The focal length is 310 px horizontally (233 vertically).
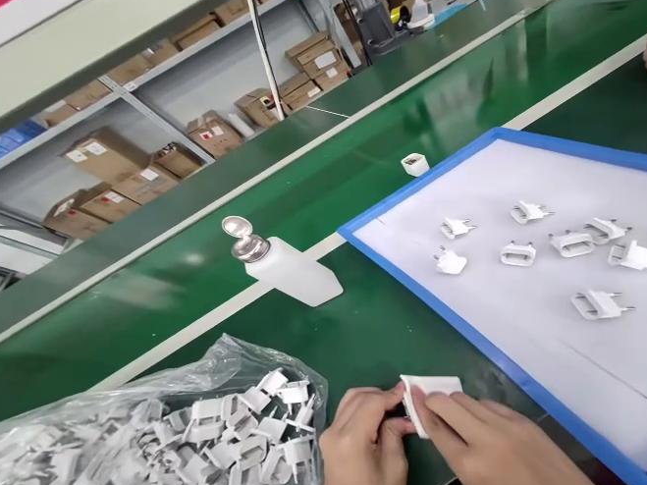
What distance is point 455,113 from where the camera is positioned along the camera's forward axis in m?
1.474

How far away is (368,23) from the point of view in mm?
1137

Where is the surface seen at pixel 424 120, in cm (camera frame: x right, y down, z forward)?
(53.1, -84.6, 151.2)

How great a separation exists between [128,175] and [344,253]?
3.197 metres

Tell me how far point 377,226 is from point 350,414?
311 millimetres

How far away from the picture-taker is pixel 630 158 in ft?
1.142

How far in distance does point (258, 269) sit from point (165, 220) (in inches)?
44.68

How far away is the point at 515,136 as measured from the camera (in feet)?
1.514

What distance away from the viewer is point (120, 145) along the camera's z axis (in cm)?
280.4

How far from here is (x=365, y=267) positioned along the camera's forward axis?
1.482 feet

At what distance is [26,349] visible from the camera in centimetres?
77.4

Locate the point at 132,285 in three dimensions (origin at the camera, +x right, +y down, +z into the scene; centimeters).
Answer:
(-47.1, 13.9, 82.6)

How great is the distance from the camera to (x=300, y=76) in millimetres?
2914

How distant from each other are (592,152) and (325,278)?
0.437 metres

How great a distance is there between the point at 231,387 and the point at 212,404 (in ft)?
0.098

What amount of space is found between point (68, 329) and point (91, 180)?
3.083 metres

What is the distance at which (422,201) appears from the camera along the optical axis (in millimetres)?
468

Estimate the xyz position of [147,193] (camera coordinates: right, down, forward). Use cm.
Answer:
(-164.9, -62.5, 304.0)
